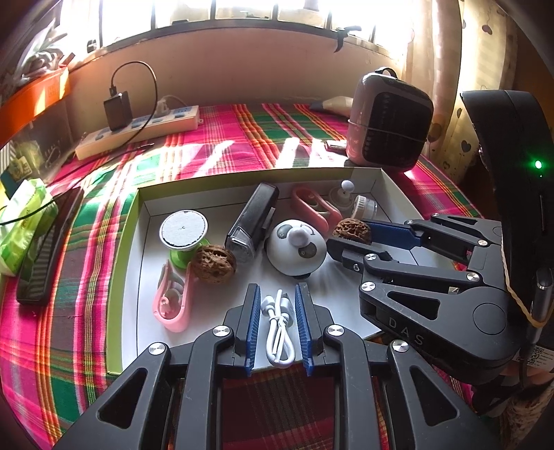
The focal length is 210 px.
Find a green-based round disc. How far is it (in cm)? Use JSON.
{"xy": [184, 230], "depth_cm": 12.9}
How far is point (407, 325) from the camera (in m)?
0.07
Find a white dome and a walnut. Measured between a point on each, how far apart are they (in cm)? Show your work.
White dome: pixel (298, 248), depth ≈ 14.4 cm
Walnut: pixel (351, 228), depth ≈ 15.3 cm
Gap in the image plane ≈ 4.4 cm
Depth gap = 15.3 − 14.4 = 0.9 cm
Distance = √(gap in the image plane² + depth gap²) = √(4.4² + 0.9²) = 4.5 cm
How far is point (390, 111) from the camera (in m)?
0.19
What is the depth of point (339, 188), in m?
0.20
